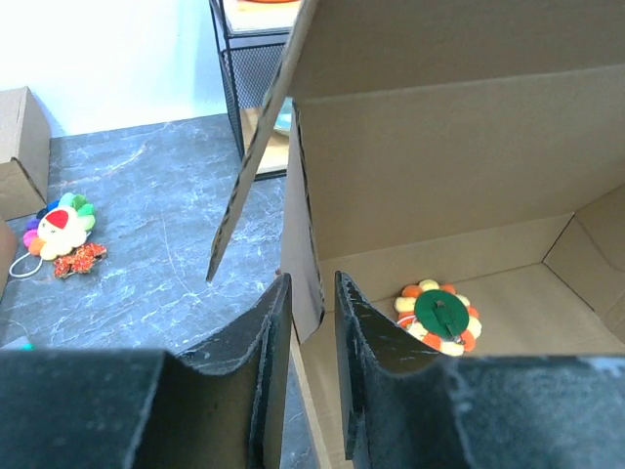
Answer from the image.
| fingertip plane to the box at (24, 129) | 11 inches |
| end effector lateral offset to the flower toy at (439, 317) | right: 4 inches |
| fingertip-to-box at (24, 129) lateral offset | left: 13 inches |
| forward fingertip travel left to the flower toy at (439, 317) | 2 inches |
